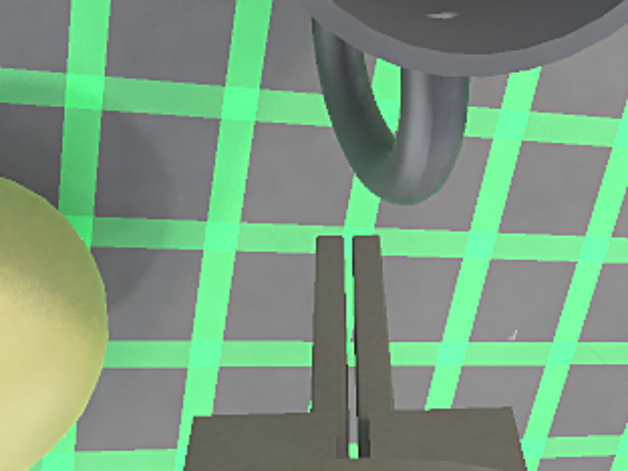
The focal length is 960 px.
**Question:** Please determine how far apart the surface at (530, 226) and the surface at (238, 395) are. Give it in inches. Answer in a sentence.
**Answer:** It comes to 3.6 in.

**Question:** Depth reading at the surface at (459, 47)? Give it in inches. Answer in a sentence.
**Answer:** The depth is 4.7 in.

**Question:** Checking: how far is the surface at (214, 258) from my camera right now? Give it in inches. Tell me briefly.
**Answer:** 9.6 in, roughly.

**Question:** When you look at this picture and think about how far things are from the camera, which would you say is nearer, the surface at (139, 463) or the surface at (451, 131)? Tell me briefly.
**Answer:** The surface at (451, 131), by the look of it.

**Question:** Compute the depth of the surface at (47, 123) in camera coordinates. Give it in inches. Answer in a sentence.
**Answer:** I'd estimate 8.6 in.

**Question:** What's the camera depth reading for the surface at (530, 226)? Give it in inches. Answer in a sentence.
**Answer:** I'd estimate 10.3 in.

